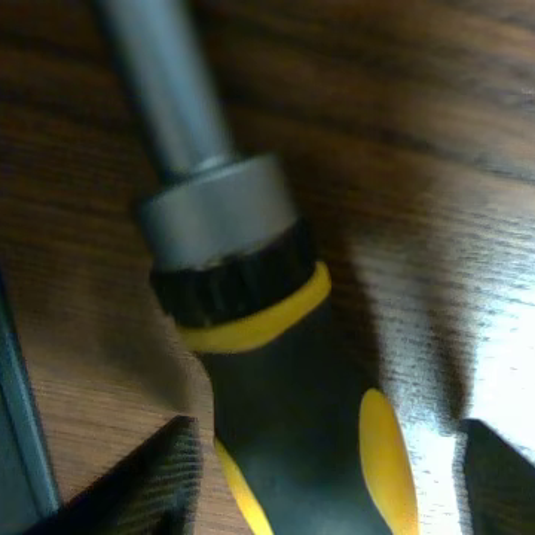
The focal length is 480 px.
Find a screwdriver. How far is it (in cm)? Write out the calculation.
Pixel: (309, 443)
Endpoints: (160, 303), (312, 245)
Apparent span = √((312 − 160)² + (303 − 245)²) = 163 px
Actual span ≈ 2.3 cm
Depth = focal length × actual span / apparent span = 480 × 2.3 / 163 = 6.8 cm
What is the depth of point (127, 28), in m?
0.061
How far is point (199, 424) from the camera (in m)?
0.108
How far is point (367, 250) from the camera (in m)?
0.087
